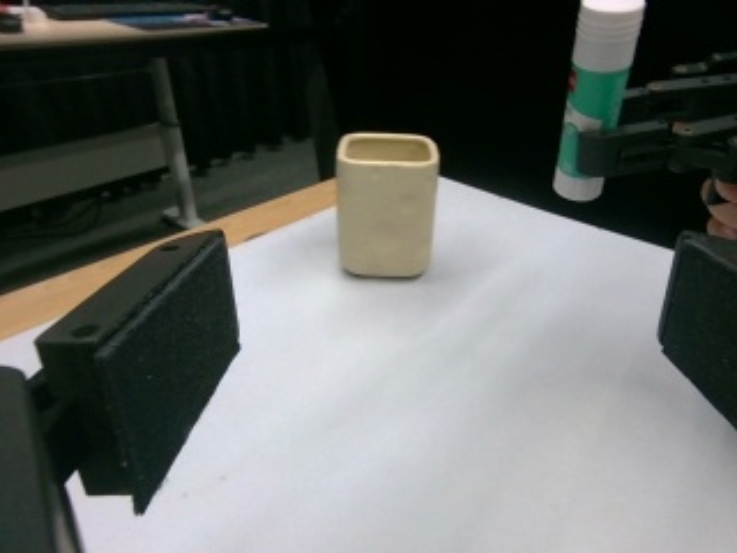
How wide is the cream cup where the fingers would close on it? Roughly 7.8 cm
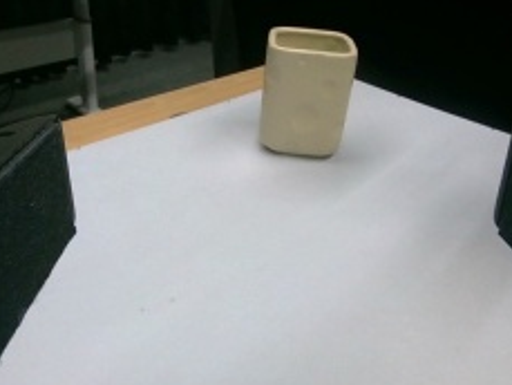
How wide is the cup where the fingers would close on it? Roughly 8.0 cm
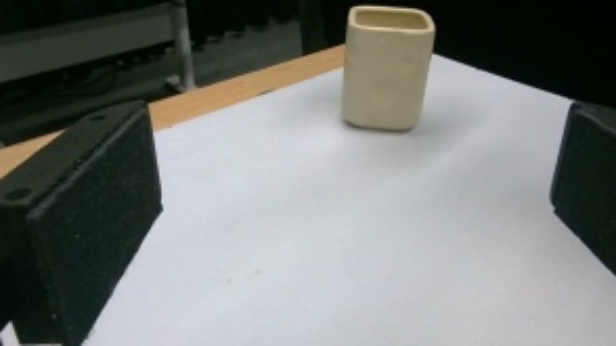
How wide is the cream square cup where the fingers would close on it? Roughly 7.9 cm
